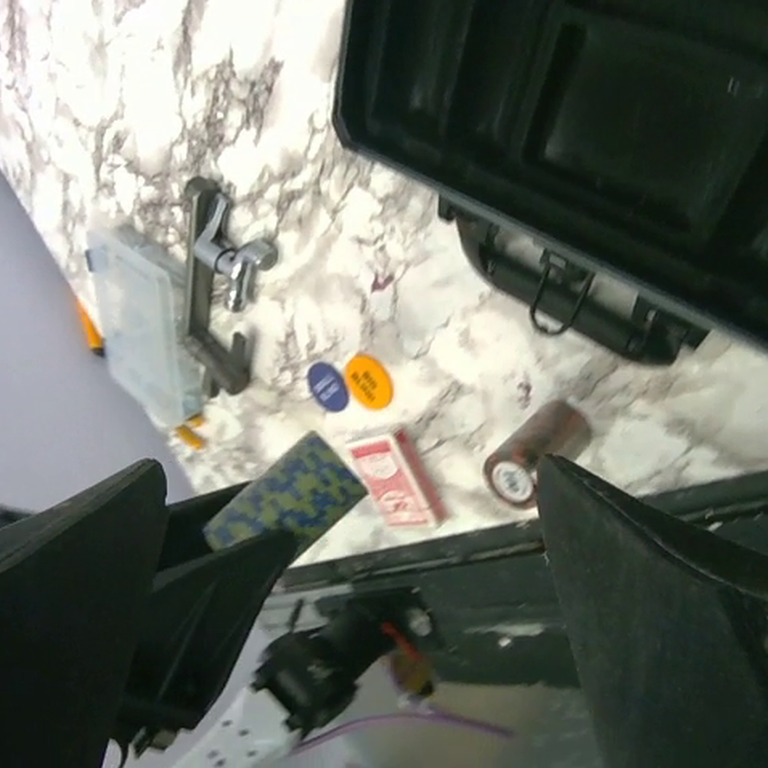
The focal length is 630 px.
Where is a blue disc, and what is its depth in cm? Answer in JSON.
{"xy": [326, 381], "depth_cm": 56.3}
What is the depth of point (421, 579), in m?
0.60
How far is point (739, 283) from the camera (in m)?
0.28
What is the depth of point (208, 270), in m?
0.60
